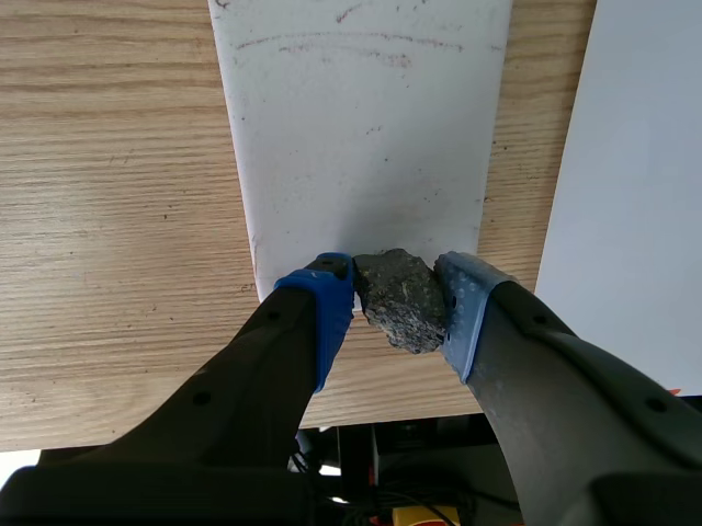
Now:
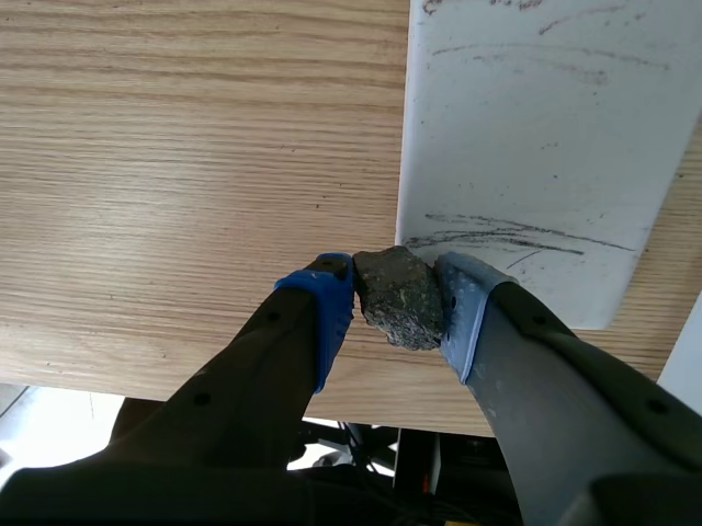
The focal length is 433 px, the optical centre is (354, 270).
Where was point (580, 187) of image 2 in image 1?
[411, 168]
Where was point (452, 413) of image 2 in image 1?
[352, 405]
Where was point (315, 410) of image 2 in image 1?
hidden
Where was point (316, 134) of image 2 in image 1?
[146, 141]
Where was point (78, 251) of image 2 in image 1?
out of view
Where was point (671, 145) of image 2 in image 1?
[482, 119]
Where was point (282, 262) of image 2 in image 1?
[142, 279]
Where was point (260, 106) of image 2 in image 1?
[78, 118]
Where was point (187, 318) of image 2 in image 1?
[50, 354]
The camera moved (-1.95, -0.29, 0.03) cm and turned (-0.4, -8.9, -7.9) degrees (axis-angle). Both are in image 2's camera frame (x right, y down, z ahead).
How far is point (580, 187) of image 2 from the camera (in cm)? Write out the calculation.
Match in image 1: (411, 168)
Lens distortion: small
With the camera's turn undone = (411, 168) rotated by (0.4, 8.9, 7.9) degrees = (496, 175)
Parallax in x = 496 - 580 = -84 px
Pixels from centre = 496 - 354 = 142 px
Depth = (focal length * move right - pixels from centre * move ahead) / parallax = (433 * (-1.95) - 142 * 0.03) / (-84) = (-844.35 - 4.26) / (-84) = -848.61 / (-84) = 10.1 cm
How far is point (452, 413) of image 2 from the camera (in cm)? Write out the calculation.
Match in image 1: (352, 405)
Lens distortion: small
With the camera's turn undone = (352, 405) rotated by (0.4, 8.9, 7.9) degrees = (401, 406)
Parallax in x = 401 - 452 = -51 px
Pixels from centre = 401 - 354 = 47 px
Depth = (focal length * move right - pixels from centre * move ahead) / parallax = (433 * (-1.95) - 47 * 0.03) / (-51) = (-844.35 - 1.41) / (-51) = -845.76 / (-51) = 16.6 cm
